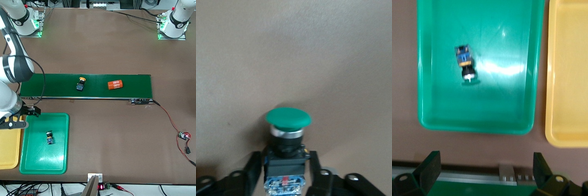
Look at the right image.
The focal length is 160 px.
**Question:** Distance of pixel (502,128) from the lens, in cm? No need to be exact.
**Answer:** 35 centimetres.

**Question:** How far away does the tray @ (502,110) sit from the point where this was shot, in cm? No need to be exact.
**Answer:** 36 centimetres.

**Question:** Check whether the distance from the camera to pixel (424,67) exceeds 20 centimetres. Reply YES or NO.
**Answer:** YES.

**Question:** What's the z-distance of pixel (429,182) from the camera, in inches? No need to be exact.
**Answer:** 5 inches.

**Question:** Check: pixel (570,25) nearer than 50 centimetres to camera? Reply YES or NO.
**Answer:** YES.

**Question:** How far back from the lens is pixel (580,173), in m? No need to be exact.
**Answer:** 0.37 metres.

